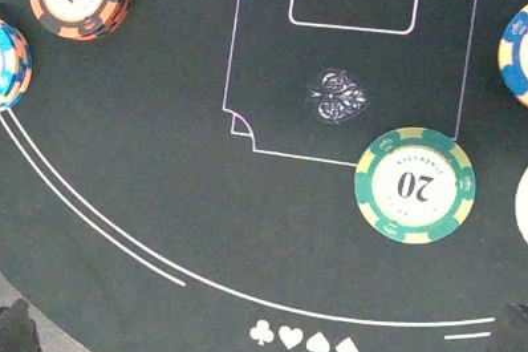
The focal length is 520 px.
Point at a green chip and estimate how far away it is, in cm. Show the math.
Pixel: (414, 178)
Edges: (354, 185), (475, 185)
Span in the image = 475 - 354 = 121 px
Physical span: about 4.0 cm
Distance = focal length * physical span / span in the image = 520 * 4.0 / 121 = 17.2 cm
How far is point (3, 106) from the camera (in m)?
0.218
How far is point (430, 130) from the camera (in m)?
0.177
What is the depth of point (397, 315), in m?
0.189
